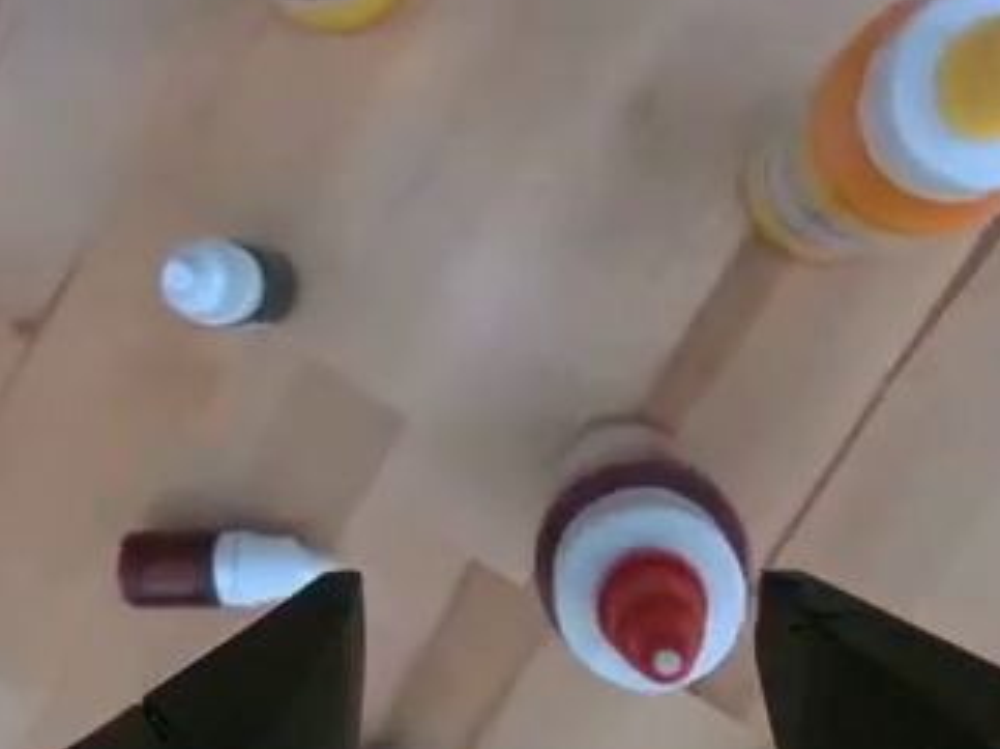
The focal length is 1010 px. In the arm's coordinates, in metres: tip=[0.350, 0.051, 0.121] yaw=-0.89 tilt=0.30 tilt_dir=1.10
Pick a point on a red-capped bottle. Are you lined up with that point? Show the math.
Red-capped bottle: pixel (644, 573)
Going straight down, the gripper lands at: (588, 564)
Error right in the picture ≈ 0.008 m
Error up in the picture ≈ 0.000 m
Picture right, in the arm's axes = (cos(yaw), sin(yaw)) = (cos(-0.89), sin(-0.89)) = (0.629, -0.777)
Picture up, in the arm's axes = (-sin(yaw), cos(yaw)) = (0.777, 0.629)
Move = error right × picture right + error up × picture up = 0.008 × (0.629, -0.777) + 0.000 × (0.777, 0.629) = (0.005, -0.006) m
Goal = tip + move = (0.350, 0.051) + (0.005, -0.006) = (0.355, 0.045) m
Length of the move = √(0.005² + (-0.006)²) = 0.008 m
Lined up (within 0.02 m)? 0.008 < 0.02, so yes
